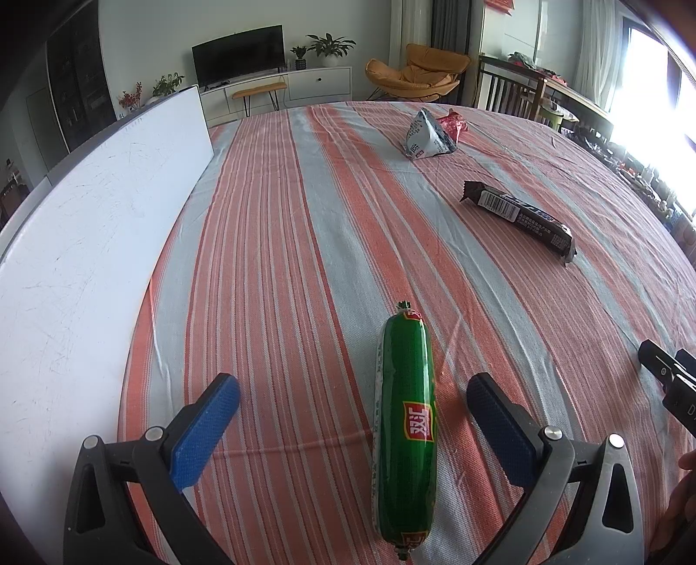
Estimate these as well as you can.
Seen from the camera, which is farther off, pixel [199, 213] or pixel [256, 248]? Return JSON. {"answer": "pixel [199, 213]"}
What's the z-distance of the green sausage from the camera in centimetres? Return JSON. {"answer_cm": 7.9}
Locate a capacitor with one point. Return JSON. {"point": null}
Estimate the true distance between pixel [546, 302] and pixel [485, 243]. (in centimetres) Return JSON. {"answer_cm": 5.8}
